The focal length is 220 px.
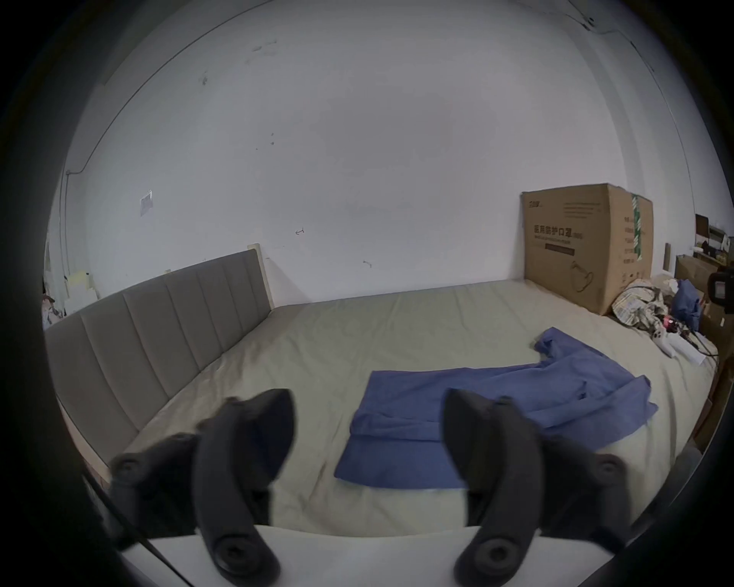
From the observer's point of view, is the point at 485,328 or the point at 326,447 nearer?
the point at 326,447

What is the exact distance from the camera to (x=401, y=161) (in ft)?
3.10

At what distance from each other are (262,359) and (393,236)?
0.81 meters

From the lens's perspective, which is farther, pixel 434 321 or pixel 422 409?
pixel 434 321

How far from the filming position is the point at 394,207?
3.353 ft

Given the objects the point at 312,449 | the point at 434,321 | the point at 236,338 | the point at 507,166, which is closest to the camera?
the point at 312,449

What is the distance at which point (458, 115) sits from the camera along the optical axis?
825 millimetres

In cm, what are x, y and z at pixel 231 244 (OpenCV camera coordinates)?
(-81.5, -29.9, 111.5)

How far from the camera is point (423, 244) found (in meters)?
1.07

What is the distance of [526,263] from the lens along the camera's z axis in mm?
1024

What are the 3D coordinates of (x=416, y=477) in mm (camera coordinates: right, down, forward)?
(72, 273, 240)

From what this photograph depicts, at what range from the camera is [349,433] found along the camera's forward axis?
1.129 feet

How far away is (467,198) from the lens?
3.208 ft

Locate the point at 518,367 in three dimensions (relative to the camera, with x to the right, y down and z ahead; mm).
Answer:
(359, 175, 419)

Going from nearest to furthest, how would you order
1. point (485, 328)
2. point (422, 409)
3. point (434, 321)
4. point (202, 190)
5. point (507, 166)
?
point (422, 409) < point (485, 328) < point (434, 321) < point (507, 166) < point (202, 190)

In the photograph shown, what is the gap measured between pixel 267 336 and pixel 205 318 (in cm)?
26.2

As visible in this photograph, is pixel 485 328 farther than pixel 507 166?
No

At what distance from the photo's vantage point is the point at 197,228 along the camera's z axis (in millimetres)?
1091

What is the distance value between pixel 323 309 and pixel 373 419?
72.5cm

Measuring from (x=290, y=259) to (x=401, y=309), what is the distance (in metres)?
0.67

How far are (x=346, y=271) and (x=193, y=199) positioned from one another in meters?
1.16

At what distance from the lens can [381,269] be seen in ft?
3.68

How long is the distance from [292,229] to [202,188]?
73.3 cm
